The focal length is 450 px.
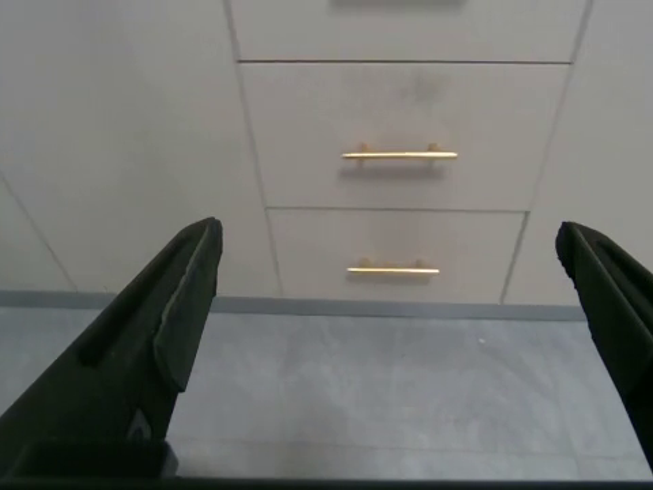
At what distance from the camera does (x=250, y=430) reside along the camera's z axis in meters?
0.72

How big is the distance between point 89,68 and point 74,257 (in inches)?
15.81

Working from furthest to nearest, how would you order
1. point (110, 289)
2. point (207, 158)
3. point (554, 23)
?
1. point (110, 289)
2. point (207, 158)
3. point (554, 23)

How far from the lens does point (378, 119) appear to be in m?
0.60

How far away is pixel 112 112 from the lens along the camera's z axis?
63.7cm

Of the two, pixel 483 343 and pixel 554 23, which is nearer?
pixel 554 23

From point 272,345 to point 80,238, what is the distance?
0.39m

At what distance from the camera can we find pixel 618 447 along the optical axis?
2.158ft

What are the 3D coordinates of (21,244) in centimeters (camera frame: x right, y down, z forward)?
(-54.8, -0.1, 85.0)

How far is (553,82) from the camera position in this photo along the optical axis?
537mm

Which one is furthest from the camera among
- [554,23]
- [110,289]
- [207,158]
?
[110,289]

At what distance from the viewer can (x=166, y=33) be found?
0.55m

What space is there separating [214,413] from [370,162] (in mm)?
476

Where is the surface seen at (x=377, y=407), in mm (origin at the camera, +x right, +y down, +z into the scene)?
(85, 267, 734)

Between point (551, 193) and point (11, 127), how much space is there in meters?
0.79

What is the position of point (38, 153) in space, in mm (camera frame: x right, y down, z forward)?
(-427, -137, 700)

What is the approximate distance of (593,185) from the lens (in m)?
0.63

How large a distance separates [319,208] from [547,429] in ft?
1.65

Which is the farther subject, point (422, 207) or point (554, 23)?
point (422, 207)

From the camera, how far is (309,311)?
88.8 centimetres

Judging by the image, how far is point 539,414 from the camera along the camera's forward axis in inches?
27.71

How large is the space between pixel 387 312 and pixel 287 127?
0.42 m

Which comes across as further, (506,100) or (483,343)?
(483,343)
